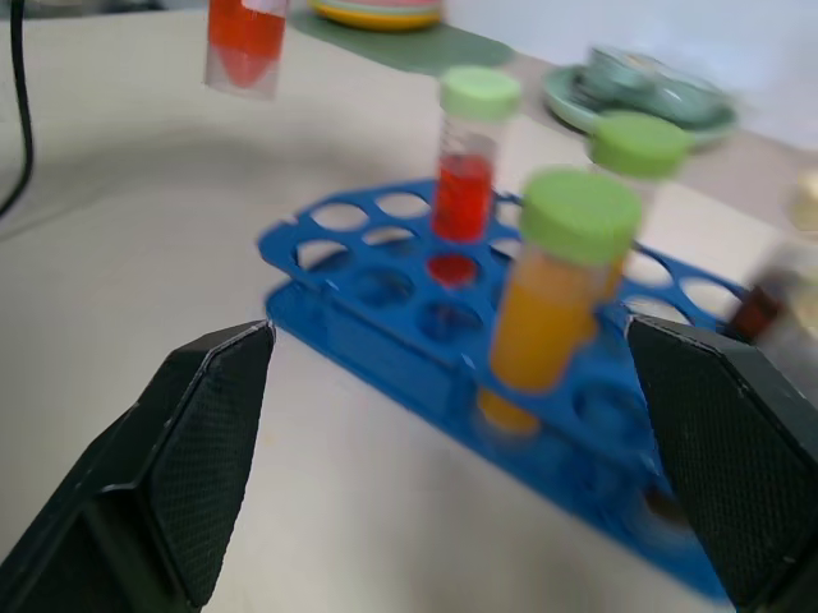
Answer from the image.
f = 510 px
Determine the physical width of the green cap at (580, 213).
3.1 cm
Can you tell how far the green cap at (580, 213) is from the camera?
13.5 cm
